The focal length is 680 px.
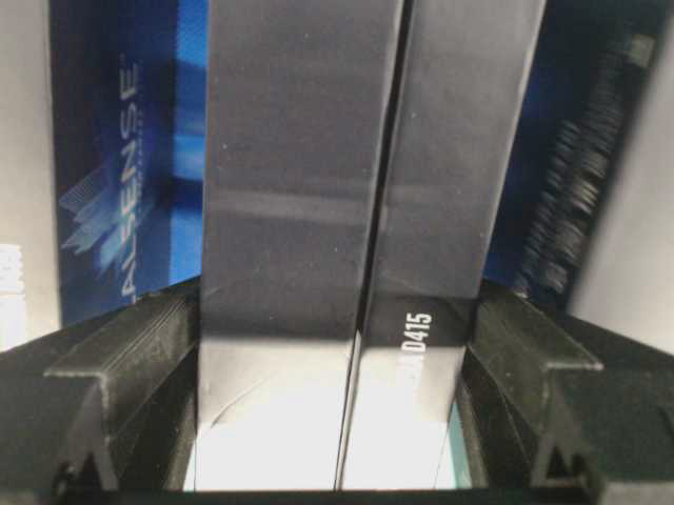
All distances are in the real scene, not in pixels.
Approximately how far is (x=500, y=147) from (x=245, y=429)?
69mm

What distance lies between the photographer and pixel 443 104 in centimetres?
10.2

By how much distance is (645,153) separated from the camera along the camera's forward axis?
108mm

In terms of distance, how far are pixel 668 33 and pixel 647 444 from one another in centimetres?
6.0

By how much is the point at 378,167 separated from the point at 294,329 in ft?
0.105

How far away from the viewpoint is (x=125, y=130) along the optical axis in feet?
0.509

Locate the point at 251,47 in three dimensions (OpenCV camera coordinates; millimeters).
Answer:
(-12, -31, 98)

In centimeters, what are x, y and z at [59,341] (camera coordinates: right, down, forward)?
(-4.2, 1.2, 10.6)

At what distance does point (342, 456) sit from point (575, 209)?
64 millimetres

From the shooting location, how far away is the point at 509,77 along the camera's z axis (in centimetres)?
10.0

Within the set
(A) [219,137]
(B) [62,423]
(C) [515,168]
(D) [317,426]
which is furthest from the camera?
(C) [515,168]

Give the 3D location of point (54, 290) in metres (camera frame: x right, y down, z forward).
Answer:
(-0.052, 0.005, 0.128)

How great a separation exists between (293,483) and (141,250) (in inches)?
3.13

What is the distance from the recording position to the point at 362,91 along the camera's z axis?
0.330 ft

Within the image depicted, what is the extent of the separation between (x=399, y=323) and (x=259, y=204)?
32 millimetres

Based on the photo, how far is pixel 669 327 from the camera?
0.394ft

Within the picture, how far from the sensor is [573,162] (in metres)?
0.133

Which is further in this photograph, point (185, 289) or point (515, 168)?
point (515, 168)

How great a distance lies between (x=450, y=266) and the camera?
0.113m

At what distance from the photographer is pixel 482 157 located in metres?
0.105

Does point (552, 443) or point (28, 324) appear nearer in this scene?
point (552, 443)

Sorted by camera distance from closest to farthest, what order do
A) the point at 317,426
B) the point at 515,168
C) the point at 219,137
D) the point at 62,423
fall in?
the point at 62,423
the point at 219,137
the point at 317,426
the point at 515,168
